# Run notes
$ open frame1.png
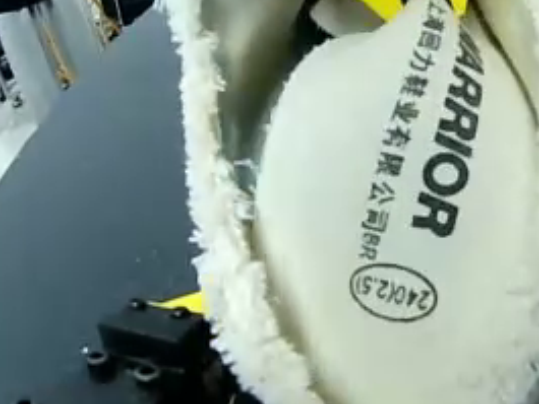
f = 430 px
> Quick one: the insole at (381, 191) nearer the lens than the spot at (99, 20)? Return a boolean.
True
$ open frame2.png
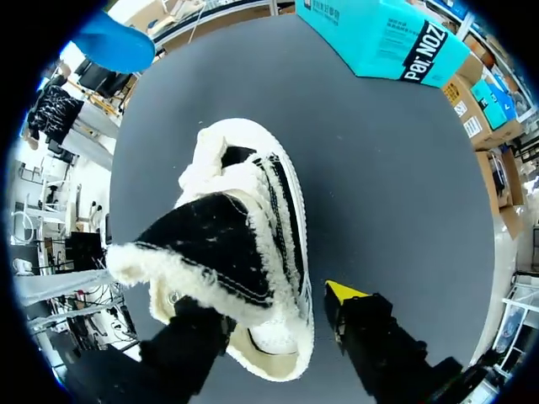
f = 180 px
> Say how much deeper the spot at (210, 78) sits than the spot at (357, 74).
1.3 inches
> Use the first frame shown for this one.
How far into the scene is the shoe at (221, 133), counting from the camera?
3.7 inches
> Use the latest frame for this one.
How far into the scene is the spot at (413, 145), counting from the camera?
6.8 inches
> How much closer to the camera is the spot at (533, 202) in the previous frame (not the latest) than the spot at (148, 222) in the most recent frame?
5.2 inches
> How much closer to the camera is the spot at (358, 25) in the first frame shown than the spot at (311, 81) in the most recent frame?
3.7 inches
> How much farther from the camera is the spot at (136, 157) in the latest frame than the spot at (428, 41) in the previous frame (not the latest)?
5.3 inches
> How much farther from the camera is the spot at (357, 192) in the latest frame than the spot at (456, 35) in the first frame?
3.6 inches
